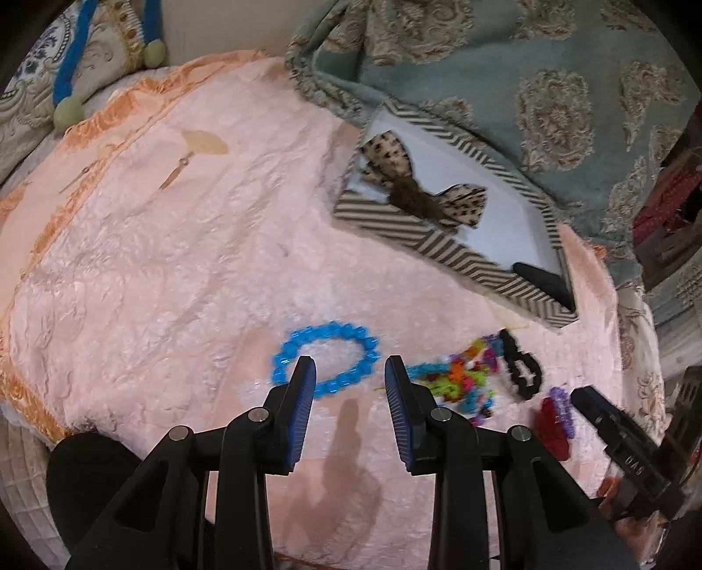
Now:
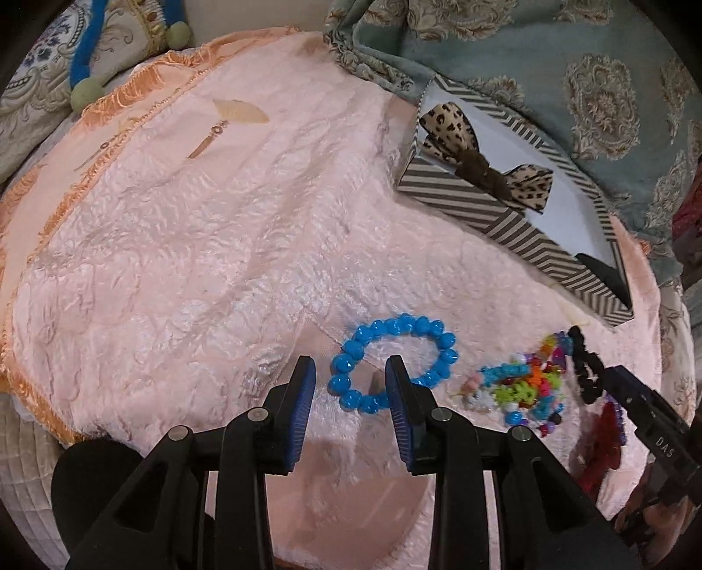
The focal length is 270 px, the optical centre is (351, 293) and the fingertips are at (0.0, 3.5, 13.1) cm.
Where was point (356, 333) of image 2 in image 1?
[292, 337]
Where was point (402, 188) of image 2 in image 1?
[338, 214]
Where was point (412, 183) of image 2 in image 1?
[347, 210]
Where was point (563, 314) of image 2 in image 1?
[497, 318]
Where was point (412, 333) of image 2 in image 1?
[340, 337]
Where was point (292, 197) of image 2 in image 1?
[242, 227]
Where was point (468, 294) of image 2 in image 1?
[394, 304]
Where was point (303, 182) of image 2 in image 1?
[252, 213]
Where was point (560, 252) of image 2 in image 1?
[488, 263]
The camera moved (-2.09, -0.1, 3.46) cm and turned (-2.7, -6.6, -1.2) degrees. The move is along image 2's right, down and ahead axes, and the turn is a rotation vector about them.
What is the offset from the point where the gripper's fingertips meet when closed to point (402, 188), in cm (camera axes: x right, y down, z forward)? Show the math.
Same point in image 1: (338, 214)
Lens distortion: too large to triangulate
Depth ≈ 17.9 cm
Right of the camera ≈ 3.6 cm
Down from the camera ≈ -7.5 cm
Offset = (right, down, depth) − fingertips = (3.6, -7.5, 17.9) − (0.0, 3.5, 13.1) = (3.6, -11.0, 4.8) cm
Is that point where the fingertips would close? no
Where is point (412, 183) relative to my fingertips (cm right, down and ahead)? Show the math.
Same point in image 1: (347, 210)
Lens distortion: too large to triangulate
Depth ≈ 17.4 cm
Right of the camera ≈ 4.3 cm
Down from the camera ≈ -7.7 cm
Offset = (right, down, depth) − fingertips = (4.3, -7.7, 17.4) − (0.0, 3.5, 13.1) = (4.3, -11.2, 4.3) cm
Is that point where the fingertips would close? no
